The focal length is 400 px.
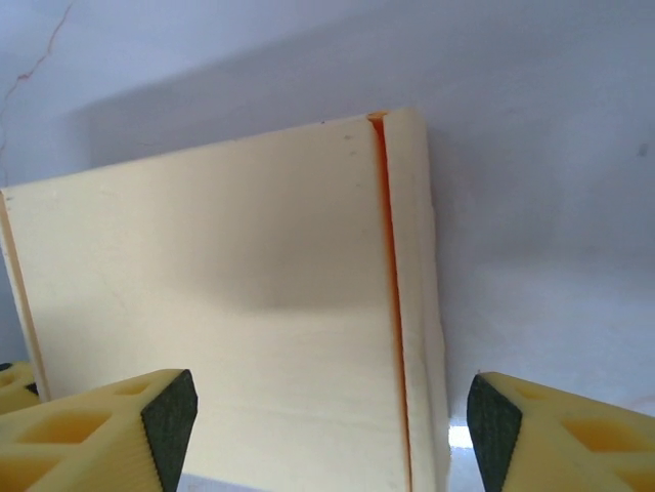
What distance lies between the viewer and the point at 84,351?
14.1 cm

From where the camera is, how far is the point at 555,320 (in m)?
0.118

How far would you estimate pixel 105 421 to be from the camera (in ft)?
0.223

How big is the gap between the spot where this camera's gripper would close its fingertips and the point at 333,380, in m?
0.009

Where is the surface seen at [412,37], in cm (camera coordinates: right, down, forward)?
(2.6, -6.2, 11.9)

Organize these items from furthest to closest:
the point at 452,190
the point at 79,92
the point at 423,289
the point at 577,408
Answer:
the point at 79,92
the point at 452,190
the point at 423,289
the point at 577,408

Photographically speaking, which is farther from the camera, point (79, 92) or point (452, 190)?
point (79, 92)

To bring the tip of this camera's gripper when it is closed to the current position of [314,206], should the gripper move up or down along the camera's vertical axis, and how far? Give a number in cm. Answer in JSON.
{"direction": "up", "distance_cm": 4.3}

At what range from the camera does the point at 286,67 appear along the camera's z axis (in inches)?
5.34

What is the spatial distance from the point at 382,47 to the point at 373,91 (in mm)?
13

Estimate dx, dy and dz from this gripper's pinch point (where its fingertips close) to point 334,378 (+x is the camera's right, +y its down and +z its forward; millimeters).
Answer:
(1, 0, 9)

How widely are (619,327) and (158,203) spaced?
0.444 ft

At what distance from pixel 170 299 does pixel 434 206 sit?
0.085 metres

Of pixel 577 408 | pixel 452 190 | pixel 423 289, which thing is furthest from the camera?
pixel 452 190

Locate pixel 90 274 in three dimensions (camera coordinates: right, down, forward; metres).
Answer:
(-0.078, 0.009, 0.132)

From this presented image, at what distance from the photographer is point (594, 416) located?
7.0 centimetres

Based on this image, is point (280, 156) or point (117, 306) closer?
point (280, 156)

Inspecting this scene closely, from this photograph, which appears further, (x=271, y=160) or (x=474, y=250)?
(x=474, y=250)

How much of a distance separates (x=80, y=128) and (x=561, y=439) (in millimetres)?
205

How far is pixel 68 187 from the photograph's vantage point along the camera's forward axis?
129 millimetres

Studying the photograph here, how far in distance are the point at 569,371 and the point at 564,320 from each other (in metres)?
0.016

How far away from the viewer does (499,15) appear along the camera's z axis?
0.109m

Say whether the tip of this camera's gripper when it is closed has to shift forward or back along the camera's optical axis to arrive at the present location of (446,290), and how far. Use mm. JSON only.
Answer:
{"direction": "forward", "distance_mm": 35}

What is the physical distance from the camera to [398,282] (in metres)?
0.091

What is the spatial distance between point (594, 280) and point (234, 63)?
135 millimetres

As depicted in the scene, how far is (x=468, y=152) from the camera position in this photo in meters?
0.119

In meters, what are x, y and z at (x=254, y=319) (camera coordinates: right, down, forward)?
(-0.019, 0.020, 0.109)
